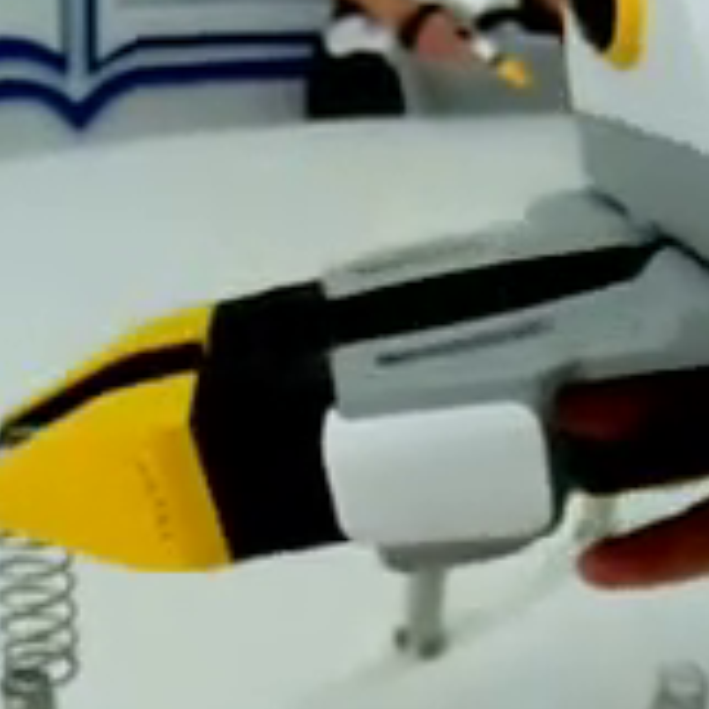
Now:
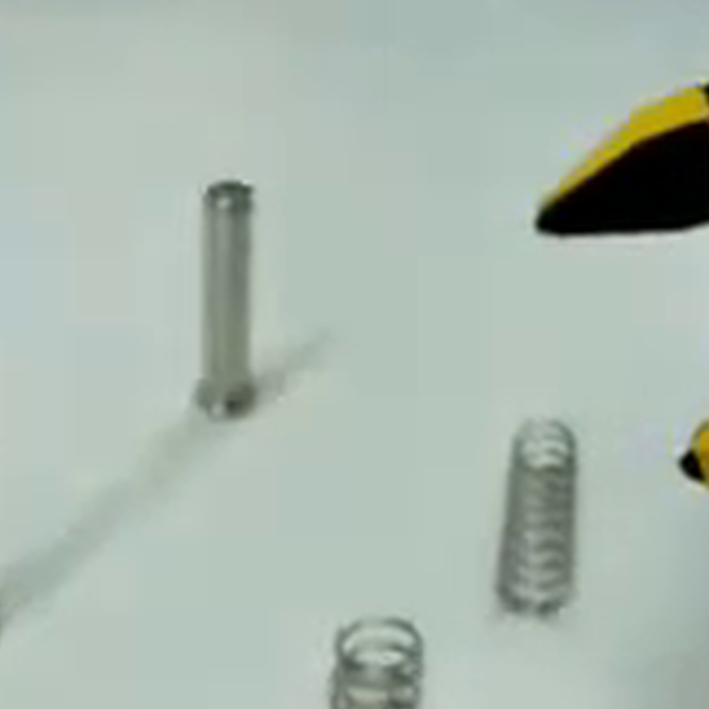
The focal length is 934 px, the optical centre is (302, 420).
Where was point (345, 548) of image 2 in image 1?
[662, 633]
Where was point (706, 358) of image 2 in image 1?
out of view
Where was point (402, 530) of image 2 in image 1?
[699, 628]
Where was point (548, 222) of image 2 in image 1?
out of view
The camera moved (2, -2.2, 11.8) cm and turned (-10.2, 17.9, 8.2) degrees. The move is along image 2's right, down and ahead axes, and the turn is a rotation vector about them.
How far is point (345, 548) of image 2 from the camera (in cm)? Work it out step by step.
Match in image 1: (662, 633)
Lens distortion: too large to triangulate
Depth by eye ≈ 19.8 cm
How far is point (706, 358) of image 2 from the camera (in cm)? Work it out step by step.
Match in image 1: out of view, so can't triangulate
Depth by eye ≈ 27.3 cm
